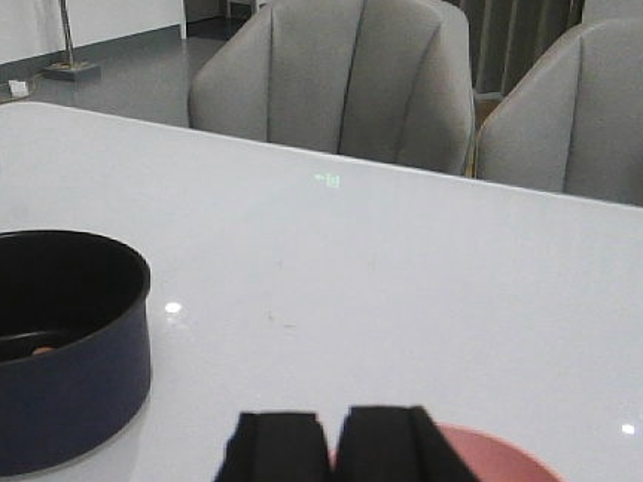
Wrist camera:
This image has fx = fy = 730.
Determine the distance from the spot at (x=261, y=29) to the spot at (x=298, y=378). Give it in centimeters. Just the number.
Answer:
86.5
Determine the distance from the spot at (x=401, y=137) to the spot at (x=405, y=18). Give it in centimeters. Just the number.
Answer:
18.9
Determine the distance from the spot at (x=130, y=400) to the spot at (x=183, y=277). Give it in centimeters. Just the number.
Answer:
20.2
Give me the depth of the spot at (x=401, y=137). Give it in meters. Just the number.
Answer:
1.187
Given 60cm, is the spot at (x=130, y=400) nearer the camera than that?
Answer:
Yes.
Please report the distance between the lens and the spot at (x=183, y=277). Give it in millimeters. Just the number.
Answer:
652
